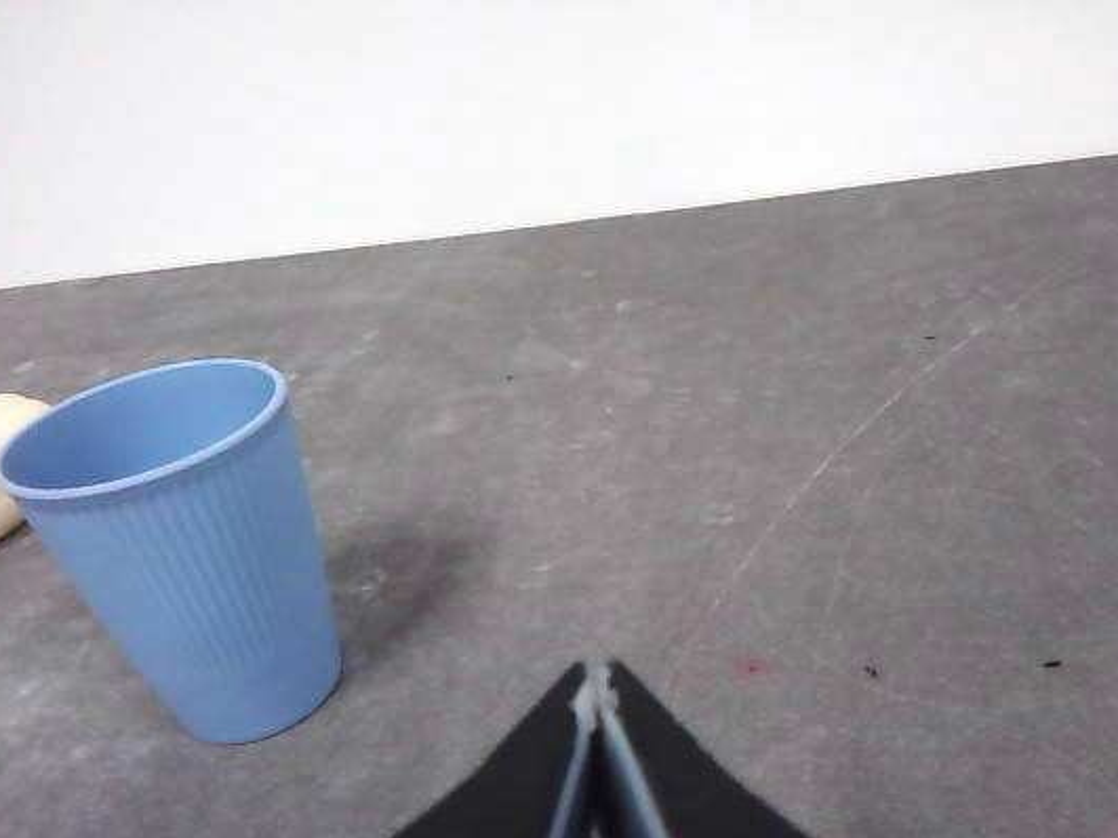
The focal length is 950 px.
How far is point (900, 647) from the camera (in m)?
0.300
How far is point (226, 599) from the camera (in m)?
0.279
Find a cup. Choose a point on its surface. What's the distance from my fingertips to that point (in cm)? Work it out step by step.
Where the fingertips would meet: pixel (596, 685), depth ≈ 13.4 cm
Cup: pixel (163, 489), depth ≈ 25.2 cm
Forward = object depth − fingertip depth = 25.2 − 13.4 = 11.8 cm
Right of the fingertips ≈ -11.5 cm
Down from the fingertips ≈ -2.9 cm
Straight-line distance = √(forward² + right² + down²) = √(11.8² + (-11.5)² + (-2.9)²) = 16.7 cm
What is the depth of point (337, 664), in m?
0.329
